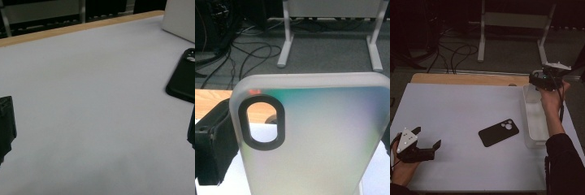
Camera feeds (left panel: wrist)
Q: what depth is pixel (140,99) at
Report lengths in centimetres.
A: Roughly 25.7 centimetres.
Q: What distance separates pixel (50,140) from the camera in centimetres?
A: Pixel (50,140) sits about 19.4 centimetres away.
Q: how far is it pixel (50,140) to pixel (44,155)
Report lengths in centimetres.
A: About 2.0 centimetres.
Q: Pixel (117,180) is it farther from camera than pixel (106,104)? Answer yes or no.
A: no
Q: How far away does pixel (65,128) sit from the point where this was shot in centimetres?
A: Depth: 20.7 centimetres.
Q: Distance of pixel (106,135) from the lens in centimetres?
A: It's roughly 20.5 centimetres from the lens.
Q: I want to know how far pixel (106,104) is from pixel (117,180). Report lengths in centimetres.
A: 10.4 centimetres
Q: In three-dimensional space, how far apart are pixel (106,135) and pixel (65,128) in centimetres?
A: Roughly 4.9 centimetres in a straight line.
